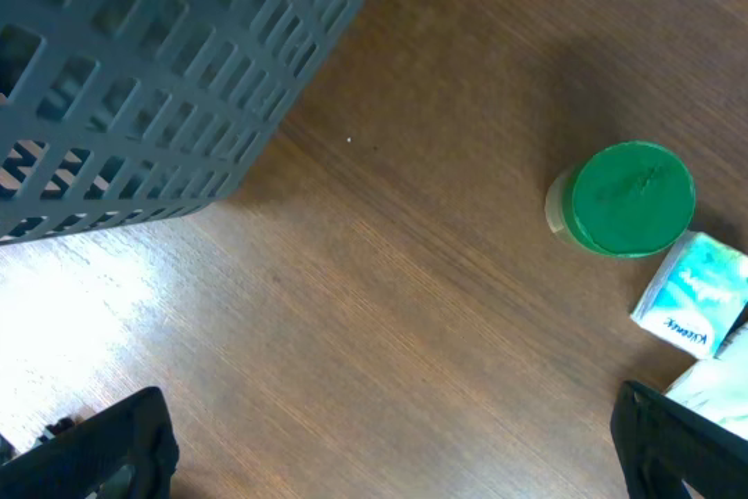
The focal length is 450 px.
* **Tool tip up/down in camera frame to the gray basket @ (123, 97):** Up.
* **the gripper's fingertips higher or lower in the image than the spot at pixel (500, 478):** Higher.
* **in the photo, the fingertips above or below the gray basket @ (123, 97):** Below.
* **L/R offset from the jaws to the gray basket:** Left by 11.2cm.
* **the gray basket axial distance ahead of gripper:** 12.3cm.
